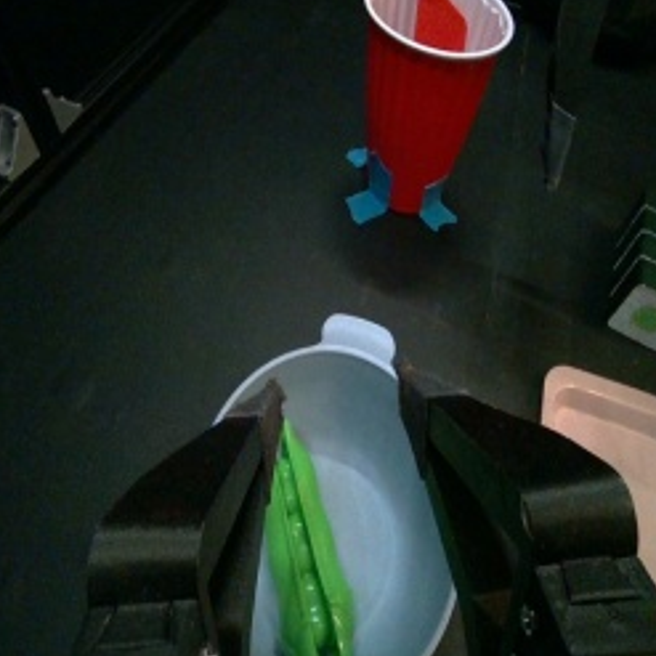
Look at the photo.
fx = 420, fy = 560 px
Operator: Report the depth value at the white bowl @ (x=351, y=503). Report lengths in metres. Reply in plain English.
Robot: From where the picture was taken, the white bowl @ (x=351, y=503) is about 0.238 metres away.
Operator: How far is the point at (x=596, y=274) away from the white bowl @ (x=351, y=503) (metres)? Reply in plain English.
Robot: The segment joining the point at (x=596, y=274) and the white bowl @ (x=351, y=503) has a length of 0.252 metres.
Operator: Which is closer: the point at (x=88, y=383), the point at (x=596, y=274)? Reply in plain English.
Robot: From the camera's viewpoint, the closer of the point at (x=88, y=383) and the point at (x=596, y=274) is the point at (x=88, y=383).
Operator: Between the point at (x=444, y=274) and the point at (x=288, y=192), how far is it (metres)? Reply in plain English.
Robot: The actual distance between the point at (x=288, y=192) and the point at (x=444, y=274) is close to 0.142 metres.
